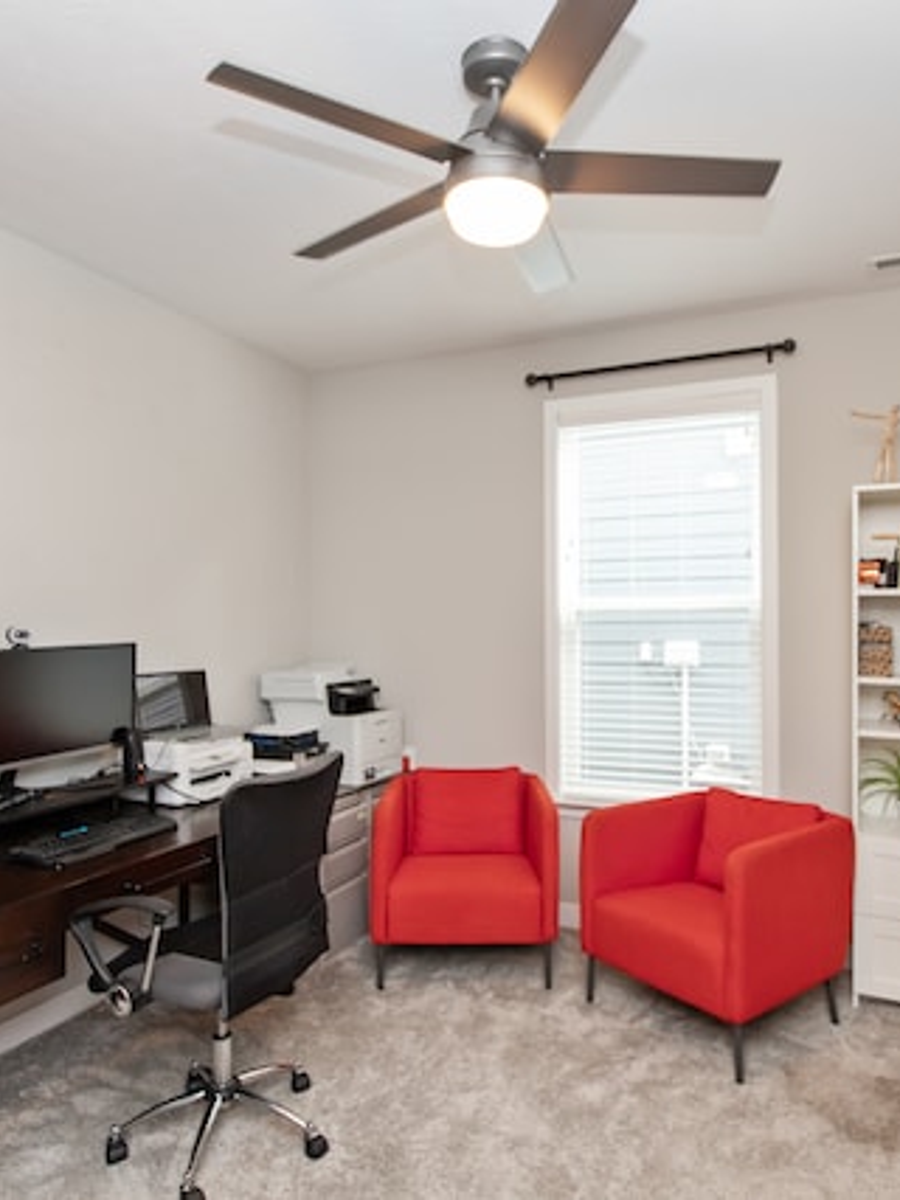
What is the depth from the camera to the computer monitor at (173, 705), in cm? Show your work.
Opposite edges: (135, 703), (209, 703)
Real size across the view ≈ 30.2 cm
Apparent size = 209 - 135 = 74 px
Focal length ≈ 790 px
Depth = focal length · real size / apparent size = 790 · 30.2 / 74 = 322.4 cm
